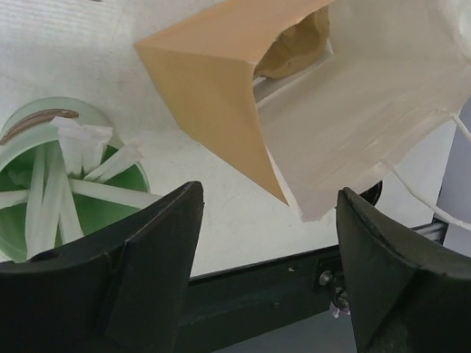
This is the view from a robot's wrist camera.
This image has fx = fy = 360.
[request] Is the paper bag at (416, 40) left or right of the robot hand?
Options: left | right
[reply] right
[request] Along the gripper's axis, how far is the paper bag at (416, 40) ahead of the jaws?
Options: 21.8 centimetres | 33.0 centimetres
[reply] 21.8 centimetres
